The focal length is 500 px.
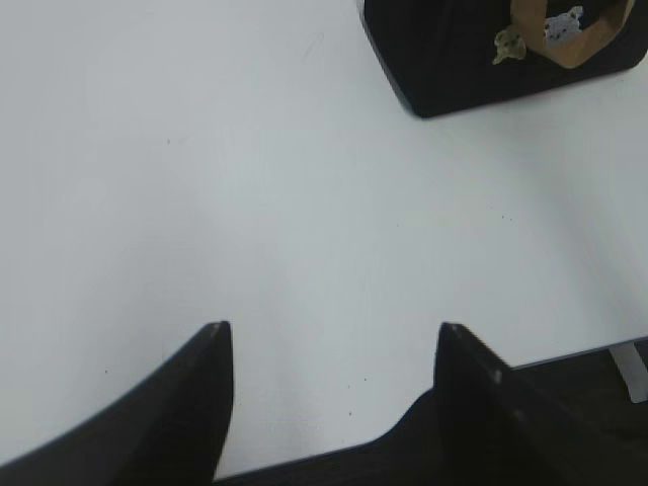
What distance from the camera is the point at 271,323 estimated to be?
360 millimetres

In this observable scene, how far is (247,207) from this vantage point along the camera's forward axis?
0.409 metres

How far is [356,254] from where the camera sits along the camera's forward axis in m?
0.392

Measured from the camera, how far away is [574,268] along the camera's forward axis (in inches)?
15.64

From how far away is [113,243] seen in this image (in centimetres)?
38.5

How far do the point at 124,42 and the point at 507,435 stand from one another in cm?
52.4

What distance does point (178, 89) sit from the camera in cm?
46.9

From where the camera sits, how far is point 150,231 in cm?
39.2

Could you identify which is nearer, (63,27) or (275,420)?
(275,420)

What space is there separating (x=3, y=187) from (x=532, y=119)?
46.5 centimetres

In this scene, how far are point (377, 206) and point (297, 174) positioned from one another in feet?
0.242

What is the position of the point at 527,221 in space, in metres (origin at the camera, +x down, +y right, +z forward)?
(-0.004, 0.169, 0.417)

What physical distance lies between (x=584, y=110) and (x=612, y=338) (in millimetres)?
228

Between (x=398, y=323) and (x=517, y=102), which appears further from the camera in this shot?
(x=517, y=102)

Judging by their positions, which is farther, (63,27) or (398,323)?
(63,27)

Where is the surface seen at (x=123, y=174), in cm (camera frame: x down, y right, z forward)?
(-4.3, -16.8, 41.8)

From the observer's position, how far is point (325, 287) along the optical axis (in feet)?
1.236

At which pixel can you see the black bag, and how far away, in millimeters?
[447, 61], 421 millimeters
